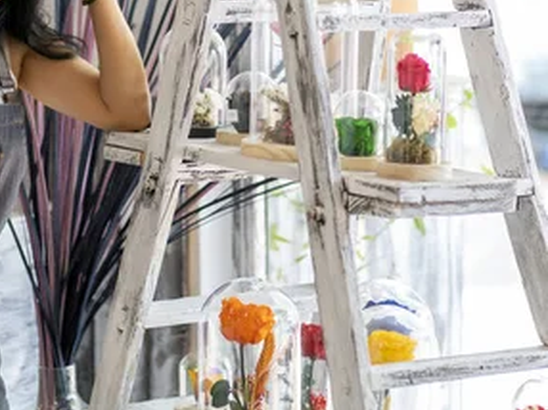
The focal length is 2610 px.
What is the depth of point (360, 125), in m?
3.290
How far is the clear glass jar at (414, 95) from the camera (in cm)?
322.3
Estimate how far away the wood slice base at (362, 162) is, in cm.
325.6
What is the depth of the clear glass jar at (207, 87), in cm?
375.2
